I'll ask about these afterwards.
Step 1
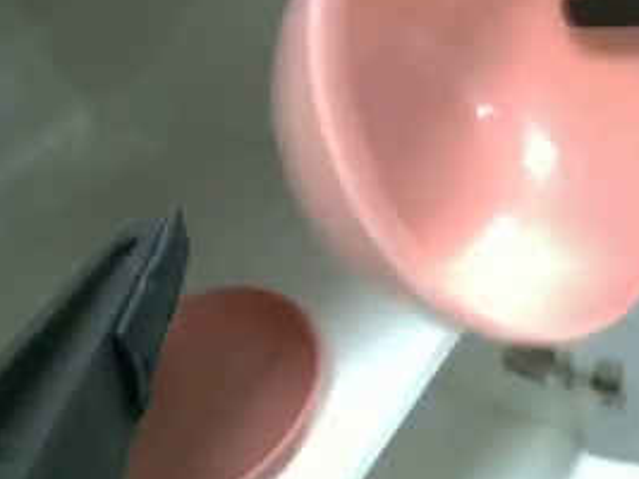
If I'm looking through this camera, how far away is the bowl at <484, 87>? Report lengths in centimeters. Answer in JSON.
{"value_cm": 30.8}
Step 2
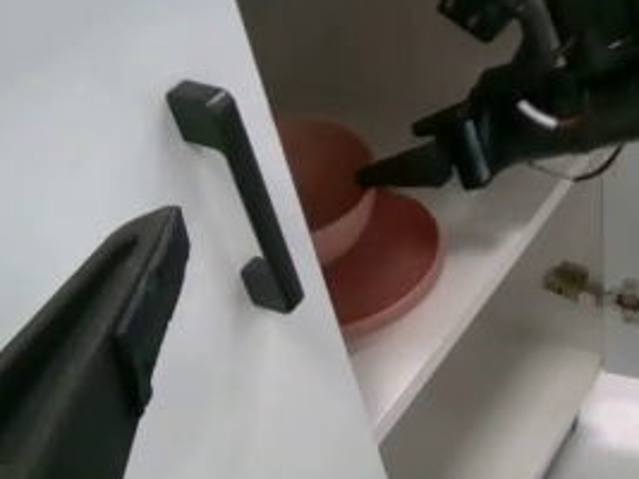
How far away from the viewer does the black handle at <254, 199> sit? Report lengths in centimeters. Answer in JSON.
{"value_cm": 30.9}
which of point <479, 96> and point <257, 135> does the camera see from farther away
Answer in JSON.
{"value": "point <479, 96>"}
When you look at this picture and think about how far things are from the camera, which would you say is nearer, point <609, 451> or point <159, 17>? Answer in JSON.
{"value": "point <159, 17>"}
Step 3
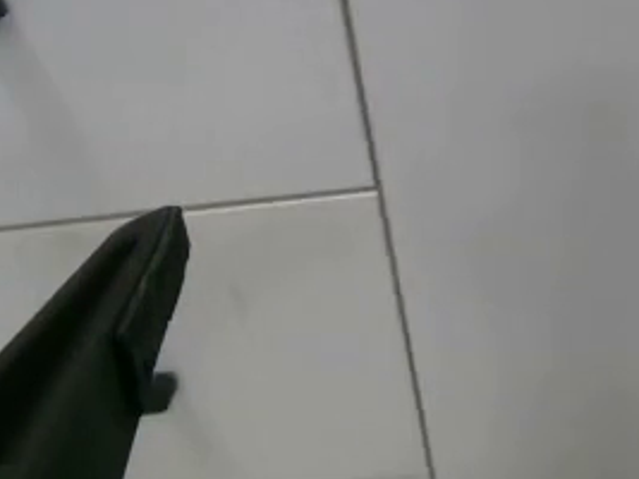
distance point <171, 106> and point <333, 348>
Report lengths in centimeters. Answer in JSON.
{"value_cm": 14.9}
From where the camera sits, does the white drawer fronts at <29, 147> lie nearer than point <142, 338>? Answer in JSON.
{"value": false}
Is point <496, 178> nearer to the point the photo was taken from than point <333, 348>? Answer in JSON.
{"value": true}
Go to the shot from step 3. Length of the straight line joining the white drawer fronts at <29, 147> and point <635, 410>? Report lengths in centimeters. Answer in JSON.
{"value_cm": 34.2}
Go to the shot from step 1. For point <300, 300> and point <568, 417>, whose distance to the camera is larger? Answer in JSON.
{"value": "point <568, 417>"}
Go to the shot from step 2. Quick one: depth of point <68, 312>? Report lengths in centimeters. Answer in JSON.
{"value_cm": 10.3}
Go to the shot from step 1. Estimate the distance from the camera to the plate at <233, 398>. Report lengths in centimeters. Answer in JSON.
{"value_cm": 45.0}
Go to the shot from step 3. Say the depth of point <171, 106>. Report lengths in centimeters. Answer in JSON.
{"value_cm": 34.3}
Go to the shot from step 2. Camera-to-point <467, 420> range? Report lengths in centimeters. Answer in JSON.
{"value_cm": 80.2}
